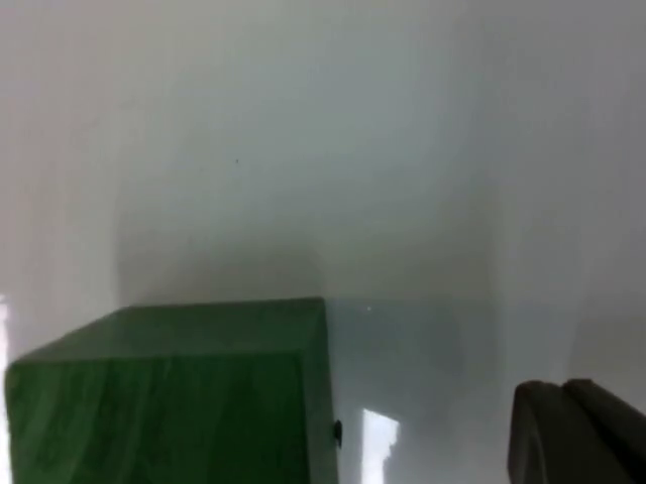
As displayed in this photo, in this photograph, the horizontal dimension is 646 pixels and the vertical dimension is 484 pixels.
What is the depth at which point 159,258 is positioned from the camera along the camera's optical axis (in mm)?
150

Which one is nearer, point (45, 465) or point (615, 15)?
point (45, 465)

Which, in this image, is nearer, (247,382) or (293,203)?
(247,382)

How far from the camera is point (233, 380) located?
0.317ft

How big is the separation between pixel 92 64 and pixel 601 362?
0.14m

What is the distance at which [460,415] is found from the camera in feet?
0.48

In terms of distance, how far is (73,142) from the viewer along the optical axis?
0.15 meters

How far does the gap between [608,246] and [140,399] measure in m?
0.10

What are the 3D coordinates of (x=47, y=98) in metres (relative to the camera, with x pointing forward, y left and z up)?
(0.150, 0.066, 0.039)

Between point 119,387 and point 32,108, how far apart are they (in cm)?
8.6

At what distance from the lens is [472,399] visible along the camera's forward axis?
0.15m

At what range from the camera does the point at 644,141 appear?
5.41 inches

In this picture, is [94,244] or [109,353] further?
[94,244]

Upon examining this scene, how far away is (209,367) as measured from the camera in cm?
9.7

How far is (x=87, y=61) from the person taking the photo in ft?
0.48

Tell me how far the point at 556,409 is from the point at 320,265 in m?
0.06

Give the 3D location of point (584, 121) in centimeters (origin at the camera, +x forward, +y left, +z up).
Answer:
(13.8, -5.8, 3.1)

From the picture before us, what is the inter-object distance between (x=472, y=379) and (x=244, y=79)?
0.291 feet

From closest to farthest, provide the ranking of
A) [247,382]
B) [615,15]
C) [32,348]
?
[247,382]
[615,15]
[32,348]

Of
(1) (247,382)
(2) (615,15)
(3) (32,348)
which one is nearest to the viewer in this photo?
(1) (247,382)

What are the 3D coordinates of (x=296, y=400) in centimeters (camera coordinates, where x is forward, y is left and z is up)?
(9.7, 0.4, -2.2)

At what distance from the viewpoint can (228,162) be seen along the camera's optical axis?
14.7 centimetres
